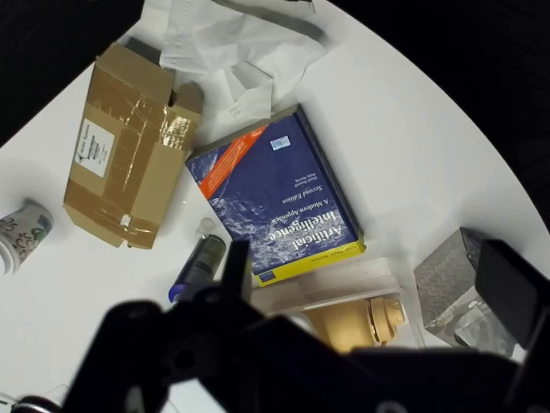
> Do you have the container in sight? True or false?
True
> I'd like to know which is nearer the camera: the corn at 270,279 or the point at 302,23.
Can't see any corn
